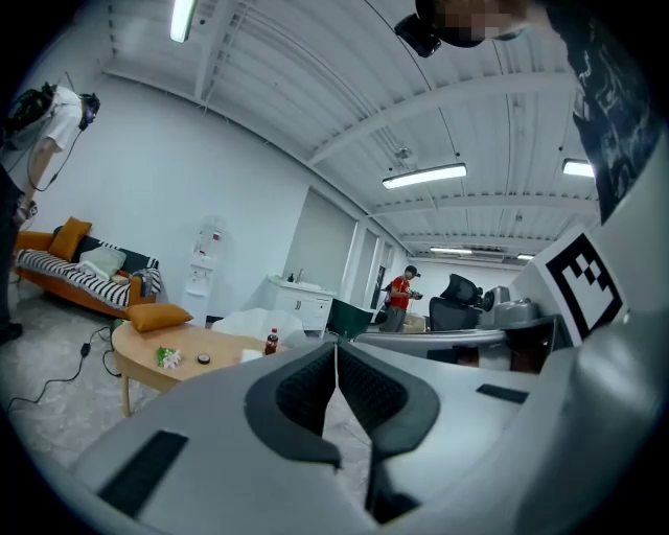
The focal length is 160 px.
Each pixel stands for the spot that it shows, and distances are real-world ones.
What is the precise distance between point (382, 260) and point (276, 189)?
341.9 centimetres

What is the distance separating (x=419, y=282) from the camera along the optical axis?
15.469ft

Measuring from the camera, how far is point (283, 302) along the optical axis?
1.93 metres

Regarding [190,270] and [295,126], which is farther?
[295,126]

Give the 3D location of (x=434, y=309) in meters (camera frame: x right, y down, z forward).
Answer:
(0.566, 0.237, 0.797)

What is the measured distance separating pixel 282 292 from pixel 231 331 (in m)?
0.78

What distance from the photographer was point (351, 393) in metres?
0.08

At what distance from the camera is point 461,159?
1.50m

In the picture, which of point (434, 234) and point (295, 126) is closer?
point (295, 126)

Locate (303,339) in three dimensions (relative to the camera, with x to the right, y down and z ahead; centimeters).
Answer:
(-27.8, 63.9, 133.9)

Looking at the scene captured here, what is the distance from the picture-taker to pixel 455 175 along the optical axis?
1438mm

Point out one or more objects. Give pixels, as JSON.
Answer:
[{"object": "table", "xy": [141, 351]}]

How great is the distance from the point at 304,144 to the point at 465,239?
4186 millimetres

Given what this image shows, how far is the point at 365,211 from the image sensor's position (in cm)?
362.7

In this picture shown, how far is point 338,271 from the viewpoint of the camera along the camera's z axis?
3376 mm

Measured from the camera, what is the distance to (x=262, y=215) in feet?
6.81

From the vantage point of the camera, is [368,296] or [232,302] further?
[368,296]

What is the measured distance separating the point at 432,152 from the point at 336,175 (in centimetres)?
164.9
